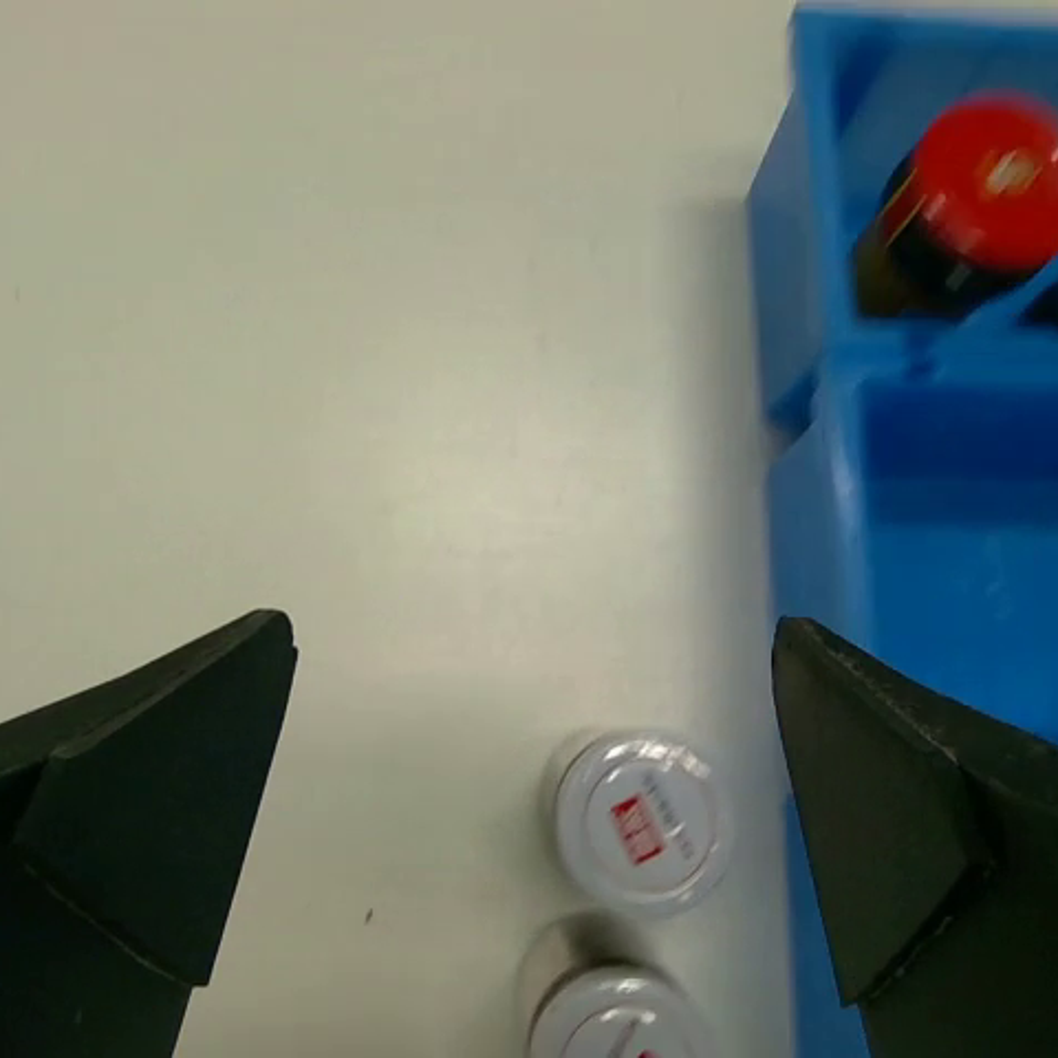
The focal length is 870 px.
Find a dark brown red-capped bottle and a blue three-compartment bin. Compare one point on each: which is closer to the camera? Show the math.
Dark brown red-capped bottle: pixel (988, 197), depth ≈ 30.5 cm
Blue three-compartment bin: pixel (1028, 512), depth ≈ 42.6 cm
Comparison: 30.5 < 42.6
Closer: dark brown red-capped bottle
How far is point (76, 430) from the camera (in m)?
0.396
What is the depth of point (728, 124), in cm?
46.0
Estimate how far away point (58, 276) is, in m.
0.411
